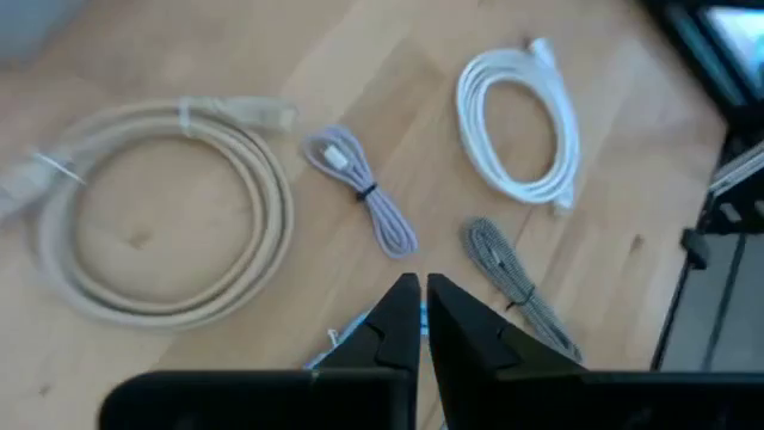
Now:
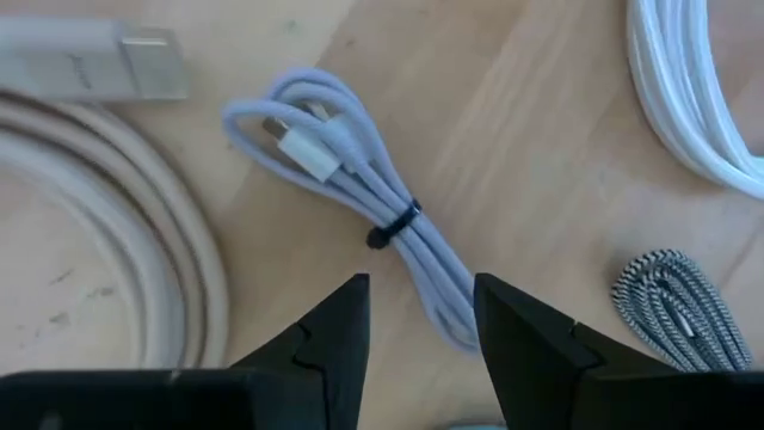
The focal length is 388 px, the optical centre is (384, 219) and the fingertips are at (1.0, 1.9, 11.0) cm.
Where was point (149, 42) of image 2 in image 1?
[290, 110]
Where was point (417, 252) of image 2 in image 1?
[377, 202]
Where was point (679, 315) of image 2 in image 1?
[493, 251]
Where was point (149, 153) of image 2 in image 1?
[271, 152]
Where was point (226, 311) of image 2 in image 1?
[293, 220]
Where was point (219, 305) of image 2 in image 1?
[293, 216]
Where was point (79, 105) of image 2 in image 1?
[249, 129]
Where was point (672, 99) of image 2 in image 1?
[479, 157]
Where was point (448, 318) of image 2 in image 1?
[389, 237]
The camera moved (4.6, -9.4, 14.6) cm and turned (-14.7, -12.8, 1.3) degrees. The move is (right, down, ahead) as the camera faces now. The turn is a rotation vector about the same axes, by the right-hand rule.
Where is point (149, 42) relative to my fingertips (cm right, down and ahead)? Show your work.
Same point in image 1: (290, 110)
Lens distortion: small
Without the rotation = (290, 110) rotated by (14.7, 12.8, -1.3) degrees = (370, -2)
Shift in x = 370 - 149 = 221 px
Pixels from centre = 370 - 384 = -14 px
Depth = (focal length × move right - pixels from centre × move ahead) / shift = (388 × 4.6 - (-14) × 14.6) / 221 = (1784.8 - (-204.4)) / 221 = 1989.2 / 221 = 9.0 cm
Right of the camera = (x - centre x) × depth / focal length = (149 - 384) × 9.0 / 388 = -5.5 cm
Down from the camera = (y - centre y) × depth / focal length = (42 - 219) × 9.0 / 388 = -4.1 cm
Offset = (right, down, depth) - fingertips = (-5.5, -4.1, 9.0) - (1.0, 1.9, 11.0) = (-6.5, -6.0, -2.0) cm
Between the fingers? no
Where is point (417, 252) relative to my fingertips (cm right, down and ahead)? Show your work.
Same point in image 1: (377, 202)
Lens distortion: small
Without the rotation = (377, 202) rotated by (14.7, 12.8, -1.3) degrees = (465, 96)
Shift in y = 96 - 252 = -156 px
Pixels from centre = 96 - 219 = -123 px
Depth = (focal length × move down - pixels from centre × move ahead) / shift = (388 × (-9.4) - (-123) × 14.6) / (-156) = (-3647.2 - (-1795.8)) / (-156) = -1851.4 / (-156) = 11.9 cm
Right of the camera = (x - centre x) × depth / focal length = (417 - 384) × 11.9 / 388 = 1.0 cm
Down from the camera = (y - centre y) × depth / focal length = (252 - 219) × 11.9 / 388 = 1.0 cm
Offset = (right, down, depth) - fingertips = (1.0, 1.0, 11.9) - (1.0, 1.9, 11.0) = (0.0, -0.9, 0.9) cm
Between the fingers? maybe
